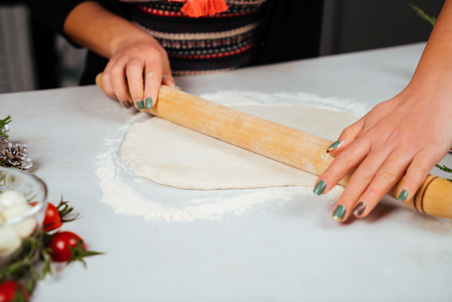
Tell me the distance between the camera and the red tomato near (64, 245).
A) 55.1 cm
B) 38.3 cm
A) 55.1 cm
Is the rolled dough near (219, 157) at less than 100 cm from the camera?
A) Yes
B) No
A) Yes
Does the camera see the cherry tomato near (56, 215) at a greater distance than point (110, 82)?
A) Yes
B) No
B) No
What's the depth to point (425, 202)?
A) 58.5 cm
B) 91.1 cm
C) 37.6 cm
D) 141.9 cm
A) 58.5 cm
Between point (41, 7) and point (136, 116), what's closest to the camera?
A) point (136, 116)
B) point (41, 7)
A) point (136, 116)
